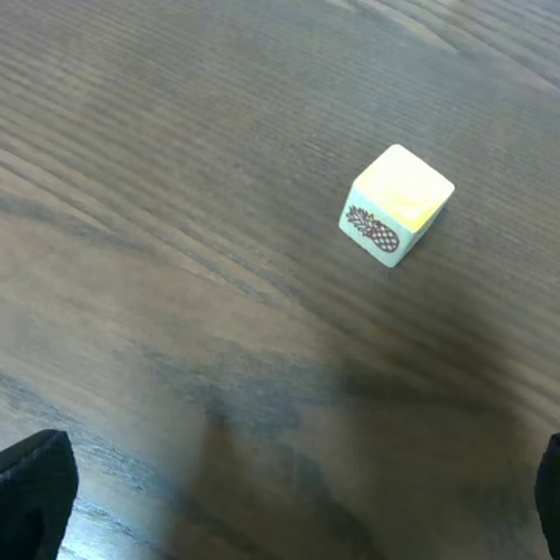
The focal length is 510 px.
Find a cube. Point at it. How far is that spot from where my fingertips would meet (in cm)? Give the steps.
Where the fingertips would meet: pixel (297, 459), depth ≈ 9.5 cm
Cube: pixel (400, 192), depth ≈ 18.4 cm
Forward = object depth - fingertip depth = 18.4 - 9.5 = 8.9 cm
Right of the fingertips ≈ 3.7 cm
Down from the fingertips ≈ -6.6 cm
Distance = √(forward² + right² + down²) = √(8.9² + 3.7² + (-6.6)²) = 11.7 cm
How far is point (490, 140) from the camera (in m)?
0.244
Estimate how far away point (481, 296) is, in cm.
20.6
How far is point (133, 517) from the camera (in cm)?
15.6
